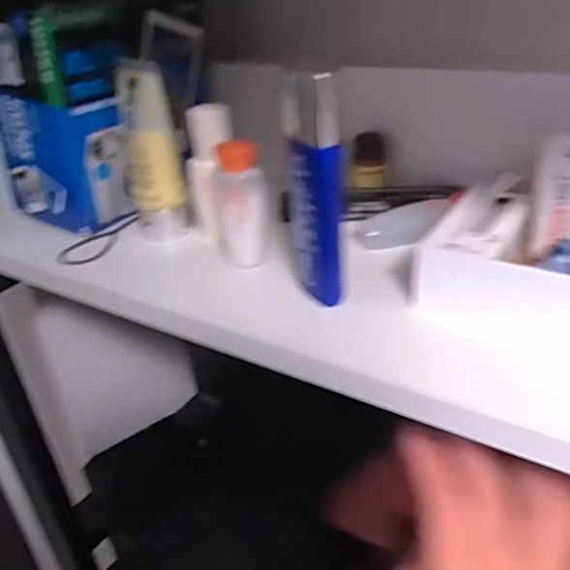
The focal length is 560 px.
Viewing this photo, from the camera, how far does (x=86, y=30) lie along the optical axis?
1.039 ft

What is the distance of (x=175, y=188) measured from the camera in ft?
1.115

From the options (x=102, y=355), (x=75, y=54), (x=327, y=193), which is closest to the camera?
(x=327, y=193)

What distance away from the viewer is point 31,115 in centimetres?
33.5

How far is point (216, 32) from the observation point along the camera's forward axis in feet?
1.325

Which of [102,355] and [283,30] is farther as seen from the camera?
[102,355]

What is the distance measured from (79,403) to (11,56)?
0.324m

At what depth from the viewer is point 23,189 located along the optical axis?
36.8 cm

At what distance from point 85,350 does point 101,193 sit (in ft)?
0.718

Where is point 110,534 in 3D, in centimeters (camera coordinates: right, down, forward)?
(-15.9, 22.7, 51.3)

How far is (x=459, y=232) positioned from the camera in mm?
269

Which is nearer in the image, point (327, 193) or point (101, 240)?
point (327, 193)

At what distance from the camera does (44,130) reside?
340 mm

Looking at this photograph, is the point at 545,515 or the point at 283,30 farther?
the point at 283,30

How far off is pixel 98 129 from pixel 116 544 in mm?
369

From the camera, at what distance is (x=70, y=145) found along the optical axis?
13.27 inches

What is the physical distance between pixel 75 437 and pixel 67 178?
0.964ft

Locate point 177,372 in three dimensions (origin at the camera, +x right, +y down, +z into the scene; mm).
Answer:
(-117, 96, 616)

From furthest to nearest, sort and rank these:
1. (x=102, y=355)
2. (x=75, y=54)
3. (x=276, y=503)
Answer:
(x=102, y=355)
(x=276, y=503)
(x=75, y=54)

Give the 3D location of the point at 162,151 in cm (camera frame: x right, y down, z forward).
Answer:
(-7.0, -7.6, 32.2)

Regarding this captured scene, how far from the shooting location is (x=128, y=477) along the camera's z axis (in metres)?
0.523

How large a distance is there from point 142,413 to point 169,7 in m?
0.399

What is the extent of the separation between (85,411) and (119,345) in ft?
0.228
